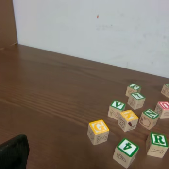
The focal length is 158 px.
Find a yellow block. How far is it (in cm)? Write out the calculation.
Location: (98, 132)
Opposite edges: (94, 121), (101, 143)
Size in the image = sqrt((101 - 94)^2 + (143 - 121)^2) = 23 px
Actual size ≈ 4.2 cm
Depth = focal length * actual size / size in the image = 158 * 4.2 / 23 = 28.9 cm
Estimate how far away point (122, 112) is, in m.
0.34
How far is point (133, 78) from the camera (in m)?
0.55
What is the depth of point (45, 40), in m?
0.66
